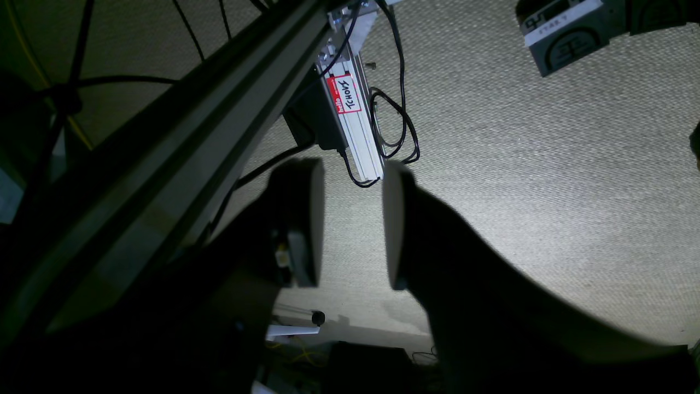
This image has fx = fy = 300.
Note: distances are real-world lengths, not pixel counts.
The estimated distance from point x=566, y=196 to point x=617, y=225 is 15.8 cm.
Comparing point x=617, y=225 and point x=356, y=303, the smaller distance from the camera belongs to point x=617, y=225.
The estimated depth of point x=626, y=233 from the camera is 71.6 cm.
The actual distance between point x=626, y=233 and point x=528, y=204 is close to 25.2 cm.
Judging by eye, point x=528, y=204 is 71.7 cm from the camera.
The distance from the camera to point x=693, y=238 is 68.5 cm.
